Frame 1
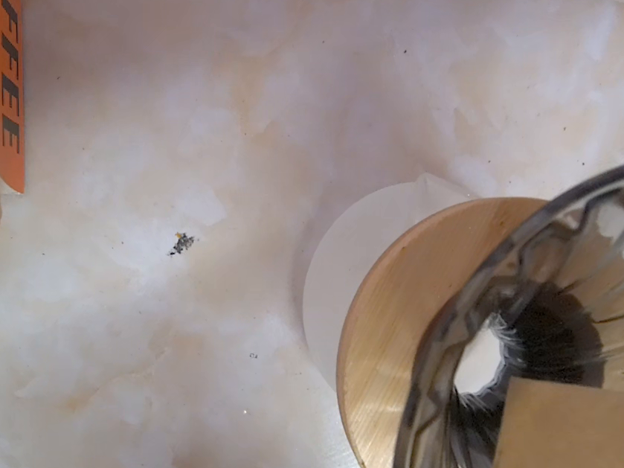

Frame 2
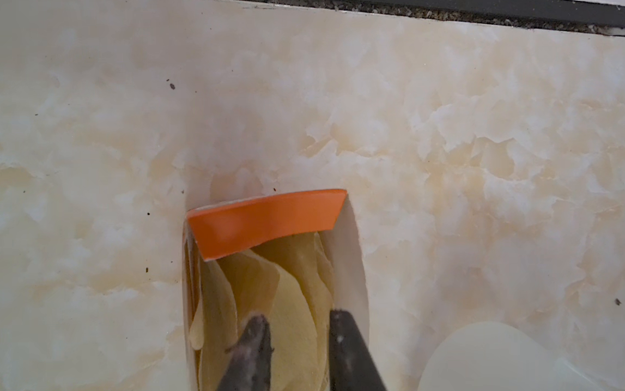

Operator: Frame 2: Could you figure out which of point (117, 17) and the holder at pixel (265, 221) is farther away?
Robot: point (117, 17)
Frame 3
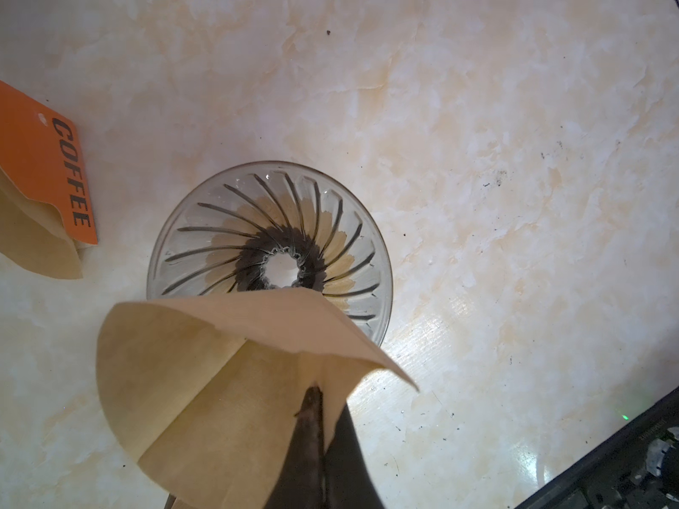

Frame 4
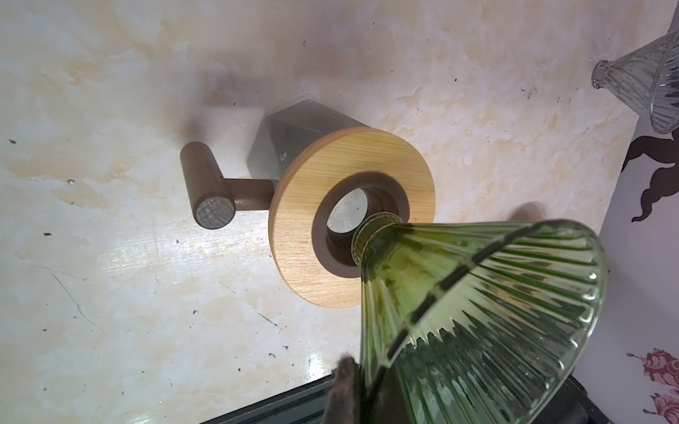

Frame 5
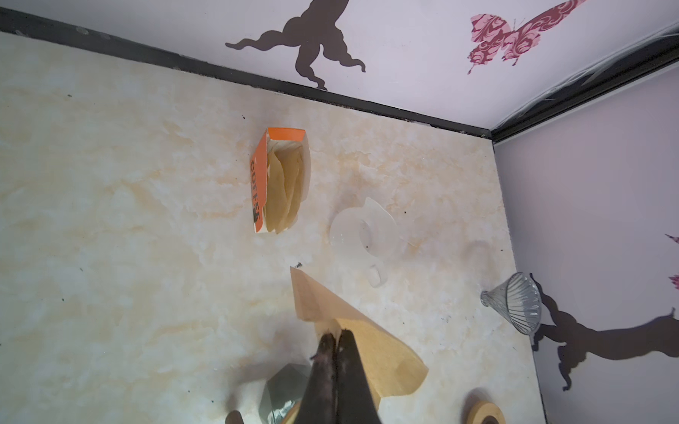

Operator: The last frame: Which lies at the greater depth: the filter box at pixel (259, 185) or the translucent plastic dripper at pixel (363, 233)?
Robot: translucent plastic dripper
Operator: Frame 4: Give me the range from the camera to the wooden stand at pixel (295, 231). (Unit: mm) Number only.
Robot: 159
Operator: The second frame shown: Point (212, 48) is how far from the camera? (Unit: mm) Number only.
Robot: 224
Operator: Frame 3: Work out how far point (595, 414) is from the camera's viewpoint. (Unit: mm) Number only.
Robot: 337
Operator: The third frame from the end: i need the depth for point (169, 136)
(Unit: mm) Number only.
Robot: 257
